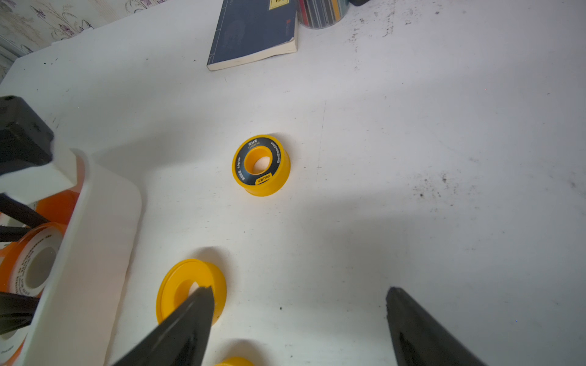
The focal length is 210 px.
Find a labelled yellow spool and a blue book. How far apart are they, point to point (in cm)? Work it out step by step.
Labelled yellow spool: at (259, 178), depth: about 18.9 cm
Blue book: at (255, 34), depth: about 28.2 cm
Difference across the image: about 18.7 cm
Depth difference = 28.2 - 18.9 = 9.3 cm
Straight-line distance = sqrt(difference across the image^2 + depth difference^2) = sqrt(18.7^2 + 9.3^2) = 20.9 cm
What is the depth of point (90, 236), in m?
0.18
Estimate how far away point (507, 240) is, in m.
0.14
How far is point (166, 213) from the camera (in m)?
0.23
